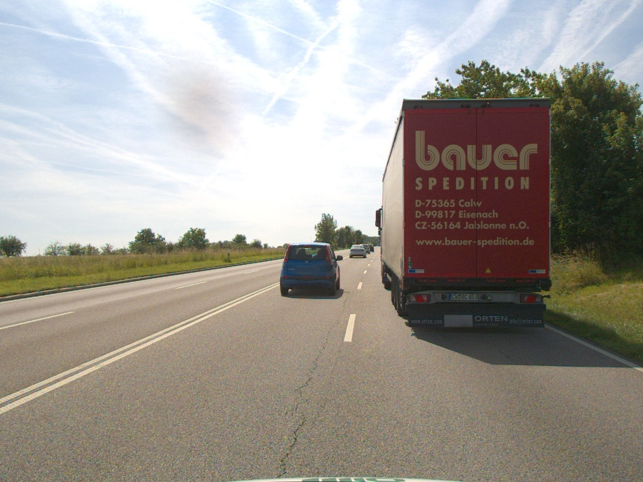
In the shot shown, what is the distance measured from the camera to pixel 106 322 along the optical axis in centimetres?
1294

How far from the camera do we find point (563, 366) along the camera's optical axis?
8.32 meters

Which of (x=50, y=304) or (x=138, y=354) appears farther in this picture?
(x=50, y=304)

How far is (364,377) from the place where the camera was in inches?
297

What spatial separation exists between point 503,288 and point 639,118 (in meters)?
13.3

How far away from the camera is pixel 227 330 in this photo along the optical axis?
1174 centimetres

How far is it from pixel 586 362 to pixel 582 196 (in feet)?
46.0

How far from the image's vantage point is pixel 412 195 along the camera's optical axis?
11.0m

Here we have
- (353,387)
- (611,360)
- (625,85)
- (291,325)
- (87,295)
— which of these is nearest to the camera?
(353,387)

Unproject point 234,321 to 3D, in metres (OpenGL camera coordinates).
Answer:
(-1.76, -1.54, -13.06)

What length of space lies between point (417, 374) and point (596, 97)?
18078mm

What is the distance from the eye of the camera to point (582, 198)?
2166 cm

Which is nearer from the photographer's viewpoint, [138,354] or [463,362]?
[463,362]

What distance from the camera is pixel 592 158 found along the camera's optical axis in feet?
70.5

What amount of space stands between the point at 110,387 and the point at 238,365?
1840 millimetres

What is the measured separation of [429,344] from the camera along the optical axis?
10.2 metres

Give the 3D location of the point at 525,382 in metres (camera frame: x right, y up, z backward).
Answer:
(2.28, -1.51, -7.25)

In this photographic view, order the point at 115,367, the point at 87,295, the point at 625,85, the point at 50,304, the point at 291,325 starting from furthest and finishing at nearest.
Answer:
the point at 625,85, the point at 87,295, the point at 50,304, the point at 291,325, the point at 115,367

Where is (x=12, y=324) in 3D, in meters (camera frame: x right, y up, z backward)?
(-6.04, -1.55, -12.66)

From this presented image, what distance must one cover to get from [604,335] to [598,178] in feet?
37.5

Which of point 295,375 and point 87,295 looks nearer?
point 295,375

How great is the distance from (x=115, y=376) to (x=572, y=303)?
11690 mm

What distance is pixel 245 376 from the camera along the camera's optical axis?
7.56 meters
